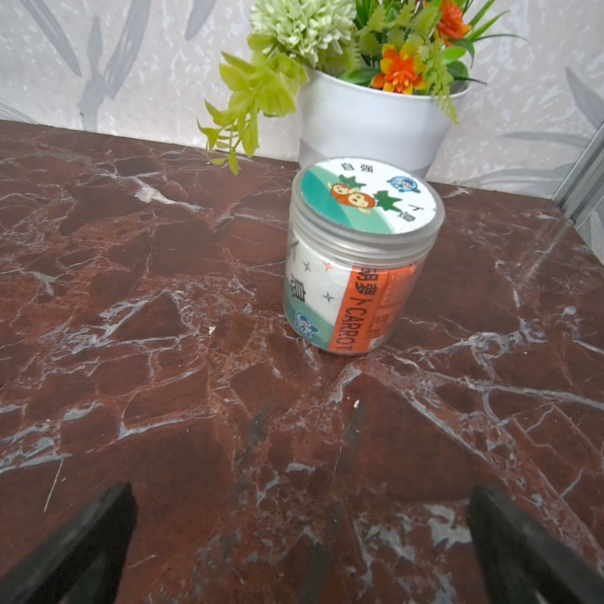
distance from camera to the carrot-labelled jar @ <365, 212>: 17.4 centimeters
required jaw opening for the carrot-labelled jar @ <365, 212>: 7.5 centimeters
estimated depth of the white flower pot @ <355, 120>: 22.3 centimeters
